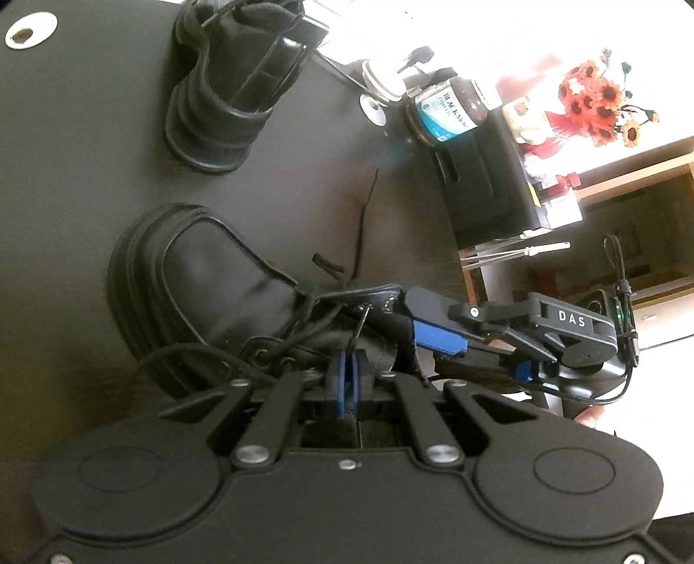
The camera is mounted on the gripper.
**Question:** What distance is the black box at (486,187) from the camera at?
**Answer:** 20.8 inches.

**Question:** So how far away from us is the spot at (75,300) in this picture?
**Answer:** 5.9 inches.

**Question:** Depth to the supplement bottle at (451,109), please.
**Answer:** 18.2 inches.

